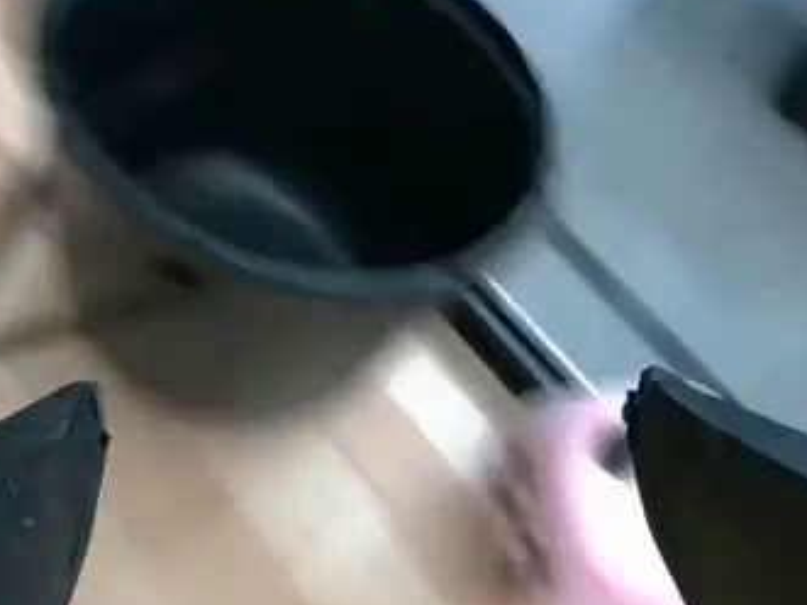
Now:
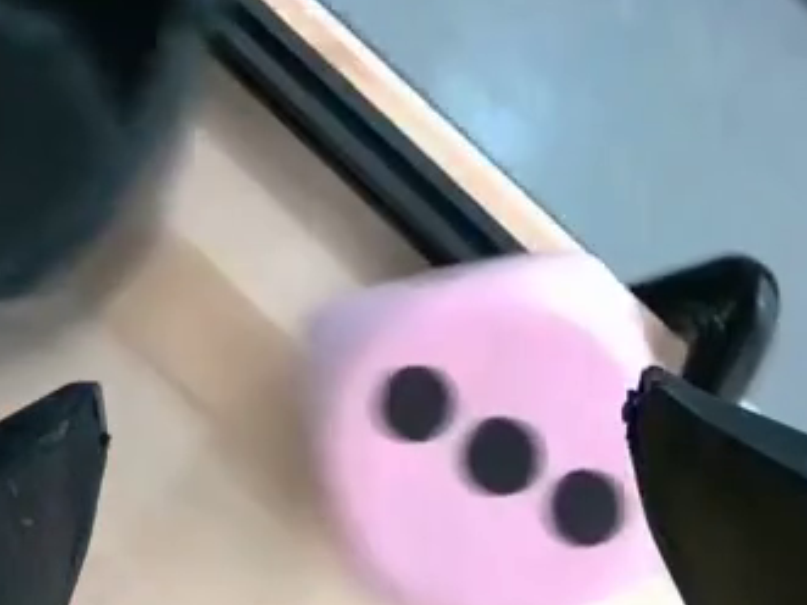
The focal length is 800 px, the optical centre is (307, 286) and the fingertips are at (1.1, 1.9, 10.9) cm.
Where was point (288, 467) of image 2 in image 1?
[460, 565]
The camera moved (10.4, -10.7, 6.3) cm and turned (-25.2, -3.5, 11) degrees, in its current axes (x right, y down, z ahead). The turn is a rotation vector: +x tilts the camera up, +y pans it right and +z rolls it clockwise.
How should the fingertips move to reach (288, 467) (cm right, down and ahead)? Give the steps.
Match in image 1: (460, 565)
Lens distortion: small
With the camera's turn undone = (460, 565) rotated by (25.2, 3.5, -11) degrees = (520, 168)
Parallax in y = 168 - 467 = -299 px
Pixels from centre = 168 - 286 = -118 px
Depth = (focal length * move down - pixels from centre * move ahead) / parallax = (800 * (-10.7) - (-118) * 6.3) / (-299) = (-8560 - (-743.4)) / (-299) = -7816.6 / (-299) = 26.1 cm
Right of the camera = (x - centre x) * depth / focal length = (288 - 307) * 26.1 / 800 = -0.6 cm
Down from the camera = (y - centre y) * depth / focal length = (467 - 286) * 26.1 / 800 = 5.9 cm
Offset = (right, down, depth) - fingertips = (-0.6, 5.9, 26.1) - (1.1, 1.9, 10.9) = (-1.7, 4.0, 15.2) cm
Between the fingers? no
